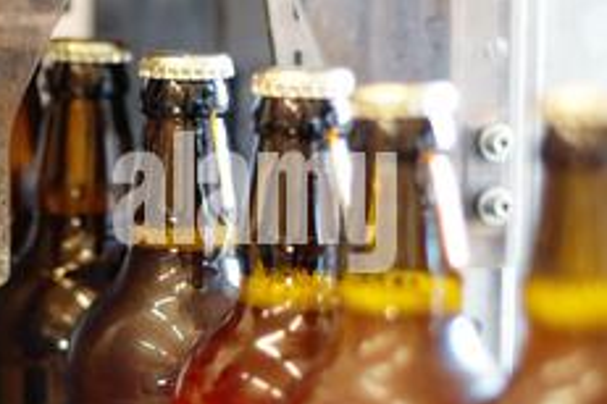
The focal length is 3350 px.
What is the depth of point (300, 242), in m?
1.132
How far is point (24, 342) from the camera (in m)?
1.382
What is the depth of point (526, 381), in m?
0.986
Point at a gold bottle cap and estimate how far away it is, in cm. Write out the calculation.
Position in the image: (405, 101)
Opposite edges: (353, 103), (458, 98)
Span in the image = √((458 - 353)² + (103 - 98)²) = 105 px
Actual span ≈ 3.2 cm
Depth = focal length × actual span / span in the image = 3350 × 3.2 / 105 = 102.1 cm
